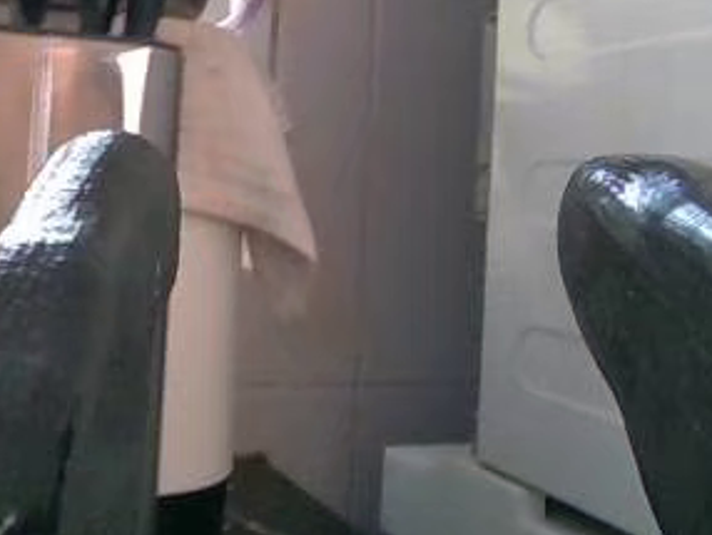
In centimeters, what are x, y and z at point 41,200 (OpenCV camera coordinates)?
(-2.6, -0.5, 7.8)

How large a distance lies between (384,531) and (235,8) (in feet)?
1.139

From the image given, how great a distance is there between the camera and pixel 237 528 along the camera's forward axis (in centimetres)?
51.4

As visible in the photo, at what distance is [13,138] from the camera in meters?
0.354

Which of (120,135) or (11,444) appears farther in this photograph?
(120,135)

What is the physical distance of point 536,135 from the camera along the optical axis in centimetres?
52.7

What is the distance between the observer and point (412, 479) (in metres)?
0.602

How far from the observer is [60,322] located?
0.211ft

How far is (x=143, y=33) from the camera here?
385 millimetres

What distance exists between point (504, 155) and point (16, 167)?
28.4cm

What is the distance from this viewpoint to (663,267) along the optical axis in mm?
85

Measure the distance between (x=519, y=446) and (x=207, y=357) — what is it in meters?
0.165

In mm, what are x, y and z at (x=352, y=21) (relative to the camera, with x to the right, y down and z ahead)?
(-5, -178, 707)

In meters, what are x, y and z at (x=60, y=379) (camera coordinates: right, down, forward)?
(-0.019, 0.007, 0.061)

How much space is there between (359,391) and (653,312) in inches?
25.74

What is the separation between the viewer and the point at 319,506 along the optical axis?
1.853 feet

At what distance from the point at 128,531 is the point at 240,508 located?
49.1 cm

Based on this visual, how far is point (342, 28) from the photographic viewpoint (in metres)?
0.704

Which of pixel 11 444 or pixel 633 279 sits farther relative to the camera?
pixel 633 279

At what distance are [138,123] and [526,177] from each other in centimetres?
23.5
